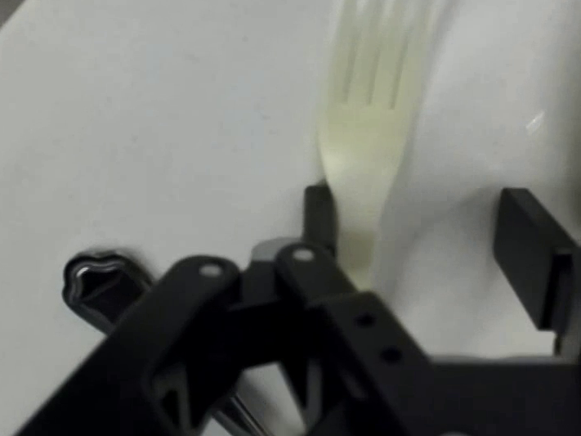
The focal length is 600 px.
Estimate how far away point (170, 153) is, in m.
0.163
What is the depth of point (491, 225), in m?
0.177
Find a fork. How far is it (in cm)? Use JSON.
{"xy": [381, 42], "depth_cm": 15.7}
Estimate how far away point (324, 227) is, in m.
0.142
